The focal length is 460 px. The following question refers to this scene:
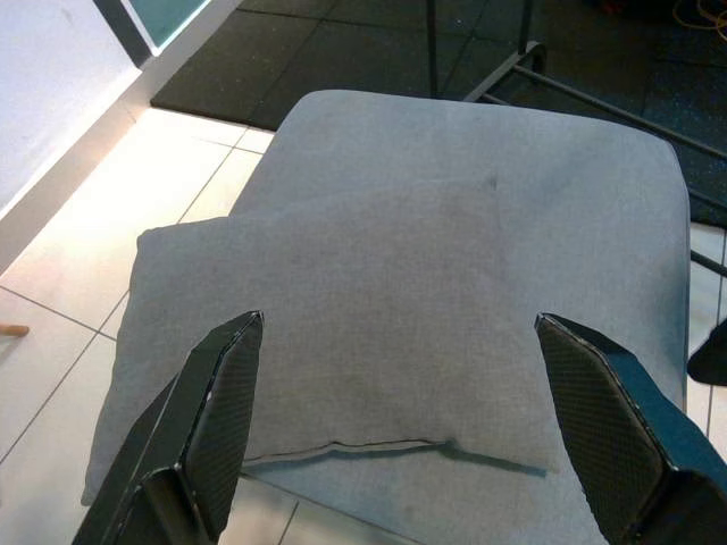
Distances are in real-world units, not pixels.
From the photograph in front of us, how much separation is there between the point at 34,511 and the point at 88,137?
857 millimetres

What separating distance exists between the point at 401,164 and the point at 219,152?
28.99 inches

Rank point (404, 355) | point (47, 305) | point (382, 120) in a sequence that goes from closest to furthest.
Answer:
point (404, 355), point (382, 120), point (47, 305)

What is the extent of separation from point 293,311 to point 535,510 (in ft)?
0.753

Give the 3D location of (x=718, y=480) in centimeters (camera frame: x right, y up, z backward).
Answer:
(5.0, -3.0, -6.4)

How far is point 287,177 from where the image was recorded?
23.44 inches

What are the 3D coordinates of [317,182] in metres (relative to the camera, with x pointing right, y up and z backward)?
(-0.056, 0.107, -0.580)

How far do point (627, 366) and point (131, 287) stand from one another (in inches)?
16.87

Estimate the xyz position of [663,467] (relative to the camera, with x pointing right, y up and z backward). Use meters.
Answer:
(0.045, -0.030, -0.067)

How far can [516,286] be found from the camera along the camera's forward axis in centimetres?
44.0

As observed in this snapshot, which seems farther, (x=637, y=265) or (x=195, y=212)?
(x=195, y=212)

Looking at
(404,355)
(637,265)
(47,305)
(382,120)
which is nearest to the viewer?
(404,355)

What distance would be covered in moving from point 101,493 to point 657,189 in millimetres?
570

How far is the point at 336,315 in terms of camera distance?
34.8 cm

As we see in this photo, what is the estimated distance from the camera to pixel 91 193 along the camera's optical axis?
1.160 meters

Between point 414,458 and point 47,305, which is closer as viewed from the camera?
point 414,458

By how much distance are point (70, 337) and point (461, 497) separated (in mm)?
909

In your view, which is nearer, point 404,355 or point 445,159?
point 404,355

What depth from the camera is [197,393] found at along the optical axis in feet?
0.259

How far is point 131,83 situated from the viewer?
4.063 feet

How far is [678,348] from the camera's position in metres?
0.408

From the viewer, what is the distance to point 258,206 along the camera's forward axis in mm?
580

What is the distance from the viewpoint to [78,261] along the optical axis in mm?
1052
